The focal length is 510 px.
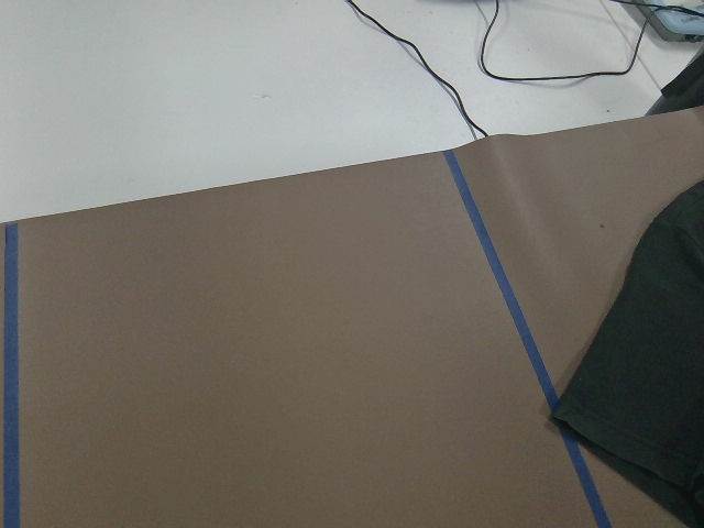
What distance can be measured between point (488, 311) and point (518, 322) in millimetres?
27

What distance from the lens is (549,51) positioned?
0.744 metres

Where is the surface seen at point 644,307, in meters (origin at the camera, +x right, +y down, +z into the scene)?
(0.260, 0.036, 0.456)

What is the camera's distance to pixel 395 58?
707mm

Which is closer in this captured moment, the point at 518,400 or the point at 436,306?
the point at 518,400

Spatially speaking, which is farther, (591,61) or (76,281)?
(591,61)

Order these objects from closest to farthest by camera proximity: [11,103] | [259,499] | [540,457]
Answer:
[259,499], [540,457], [11,103]

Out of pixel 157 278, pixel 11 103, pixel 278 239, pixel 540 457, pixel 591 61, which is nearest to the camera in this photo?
pixel 540 457

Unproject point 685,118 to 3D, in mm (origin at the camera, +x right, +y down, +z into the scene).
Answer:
(369, -165, 564)

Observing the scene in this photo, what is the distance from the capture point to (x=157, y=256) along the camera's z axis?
17.06 inches

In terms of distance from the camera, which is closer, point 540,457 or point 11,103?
point 540,457

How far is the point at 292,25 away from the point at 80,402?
563 millimetres

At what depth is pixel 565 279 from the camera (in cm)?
46.3

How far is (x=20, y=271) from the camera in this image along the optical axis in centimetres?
41.6

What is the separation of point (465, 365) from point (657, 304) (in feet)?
0.627

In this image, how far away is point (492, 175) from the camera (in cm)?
50.4

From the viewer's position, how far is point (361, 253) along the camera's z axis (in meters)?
0.454

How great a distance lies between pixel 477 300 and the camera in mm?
445

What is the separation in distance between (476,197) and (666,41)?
0.538 m

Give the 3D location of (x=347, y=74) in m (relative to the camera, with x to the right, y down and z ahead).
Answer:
(-0.007, -0.258, 0.684)

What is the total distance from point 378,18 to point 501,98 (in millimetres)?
214

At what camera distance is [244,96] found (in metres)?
0.649
